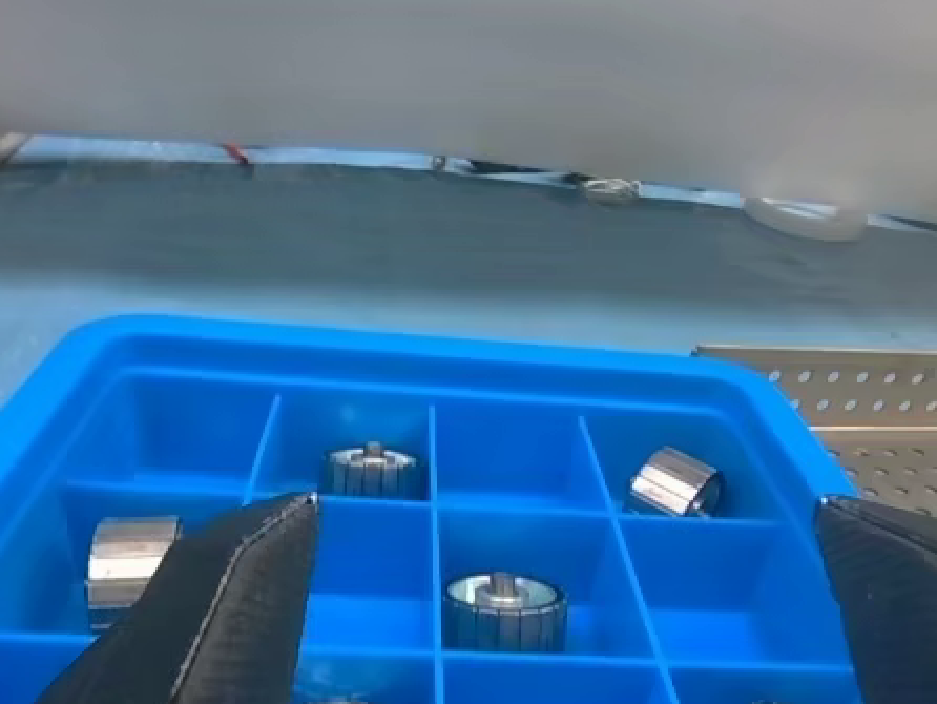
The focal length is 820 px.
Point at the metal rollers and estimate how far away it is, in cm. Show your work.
Location: (505, 608)
Opposite edges: (444, 611), (566, 611)
Size in pixels = 566 - 444 = 122 px
True size ≈ 3.2 cm
Depth = focal length * true size / size in pixels = 820 * 3.2 / 122 = 21.5 cm
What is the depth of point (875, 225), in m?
0.677
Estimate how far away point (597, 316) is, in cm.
45.7
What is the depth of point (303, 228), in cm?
52.8
